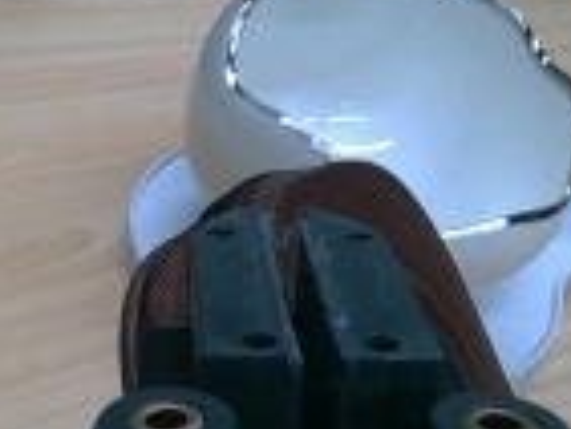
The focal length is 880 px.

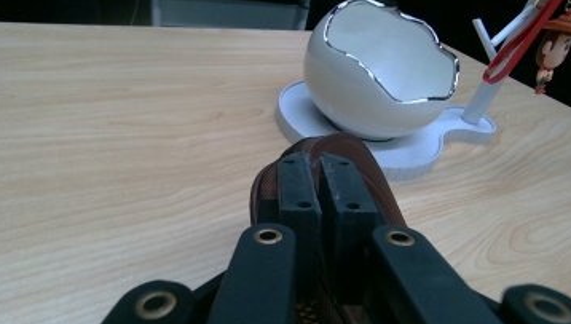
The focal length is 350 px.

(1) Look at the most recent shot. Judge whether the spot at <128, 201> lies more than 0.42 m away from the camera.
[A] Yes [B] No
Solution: [B] No
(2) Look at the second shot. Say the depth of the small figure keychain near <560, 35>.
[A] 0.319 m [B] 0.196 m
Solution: [A] 0.319 m
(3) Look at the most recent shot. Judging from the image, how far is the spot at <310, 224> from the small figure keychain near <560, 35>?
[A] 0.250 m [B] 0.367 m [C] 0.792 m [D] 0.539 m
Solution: [B] 0.367 m
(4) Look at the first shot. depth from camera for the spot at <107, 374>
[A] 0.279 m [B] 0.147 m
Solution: [A] 0.279 m
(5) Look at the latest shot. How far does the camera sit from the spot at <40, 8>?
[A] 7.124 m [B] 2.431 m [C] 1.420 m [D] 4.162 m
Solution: [C] 1.420 m
